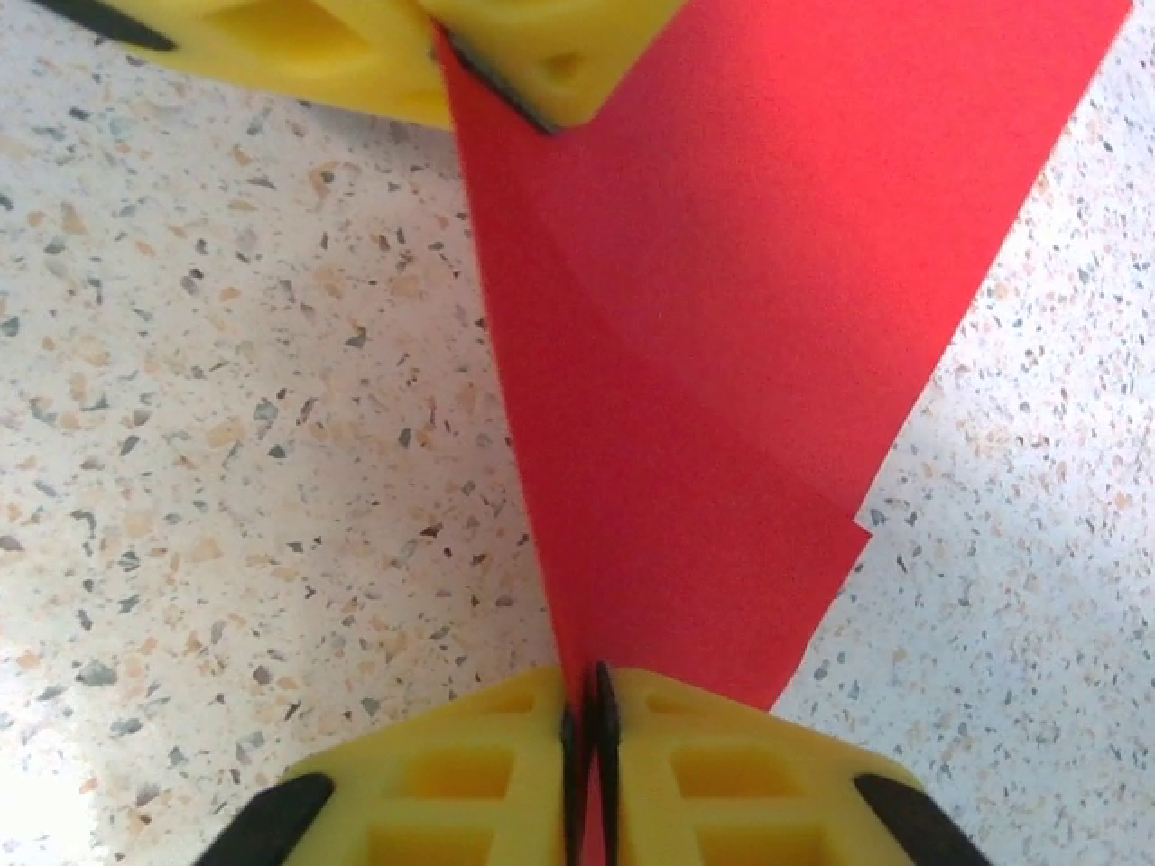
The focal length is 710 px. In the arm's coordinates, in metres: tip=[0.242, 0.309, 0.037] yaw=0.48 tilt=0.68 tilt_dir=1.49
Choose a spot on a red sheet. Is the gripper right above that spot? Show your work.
Red sheet: at (731, 269)
Going straight down, the gripper lands at: (525, 664)
Offset right in the image: about 0.031 m
Offset up in the image: about 0.066 m
Image right, in the arm's axes = (cos(yaw), sin(yaw)) = (cos(0.48), sin(0.48)) = (0.887, 0.462)
Image up, in the arm's axes = (-sin(yaw), cos(yaw)) = (-0.462, 0.887)
Move = offset right * image right + offset up * image up = 0.031 * (0.887, 0.462) + 0.066 * (-0.462, 0.887) = (-0.003, 0.073) m
Target = tip + move = (0.242, 0.309) + (-0.003, 0.073) = (0.239, 0.382) m
Distance to move = sqrt((-0.003)^2 + 0.073^2) = 0.073 m
Lined up (within 0.02 m)? 0.073 >= 0.02, so no
